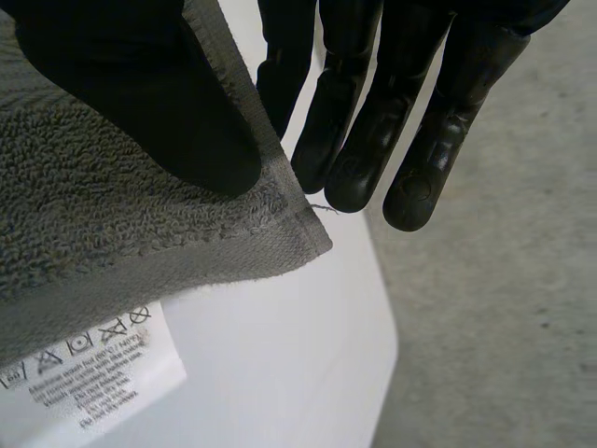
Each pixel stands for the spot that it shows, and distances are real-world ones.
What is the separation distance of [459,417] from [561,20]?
1.932 feet

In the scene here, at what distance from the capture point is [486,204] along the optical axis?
51.2cm

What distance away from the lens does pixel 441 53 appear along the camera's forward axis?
0.49 metres

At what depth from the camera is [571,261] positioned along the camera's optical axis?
1.593 feet

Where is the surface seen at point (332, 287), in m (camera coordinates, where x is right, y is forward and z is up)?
(0.042, 0.414, -0.075)

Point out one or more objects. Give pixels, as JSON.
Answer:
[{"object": "white care label", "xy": [89, 370]}]

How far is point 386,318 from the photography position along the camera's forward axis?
571 mm

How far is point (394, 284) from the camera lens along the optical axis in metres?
0.59

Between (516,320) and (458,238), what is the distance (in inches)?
5.71

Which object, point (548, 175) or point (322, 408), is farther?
point (548, 175)

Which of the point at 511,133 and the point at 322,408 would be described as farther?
the point at 511,133

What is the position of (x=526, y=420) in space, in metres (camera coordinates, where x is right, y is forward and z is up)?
(0.354, 0.557, -0.306)

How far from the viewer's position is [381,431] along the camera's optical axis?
2.199 feet

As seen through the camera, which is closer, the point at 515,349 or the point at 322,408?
the point at 322,408

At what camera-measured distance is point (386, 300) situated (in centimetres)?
59.1

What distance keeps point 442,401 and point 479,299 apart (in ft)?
0.65

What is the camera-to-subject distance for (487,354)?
0.56 m

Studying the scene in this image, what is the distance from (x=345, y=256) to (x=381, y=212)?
13.8 cm
